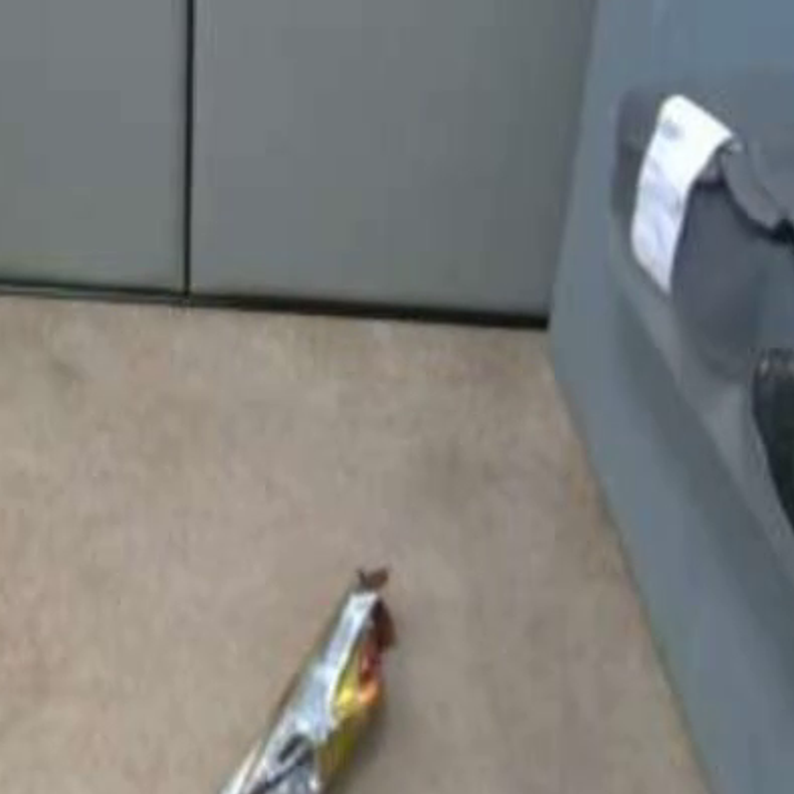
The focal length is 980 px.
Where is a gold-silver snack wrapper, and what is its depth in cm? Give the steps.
Position in the image: (322, 714)
Edges: (289, 686), (363, 731)
Size in the image = √((363 − 289)² + (731 − 686)²) = 87 px
Physical size ≈ 5.6 cm
Distance = focal length × physical size ÷ size in the image = 980 × 5.6 ÷ 87 = 63.1 cm
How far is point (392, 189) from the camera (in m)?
1.045
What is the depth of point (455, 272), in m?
1.078
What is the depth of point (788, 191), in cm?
52.6
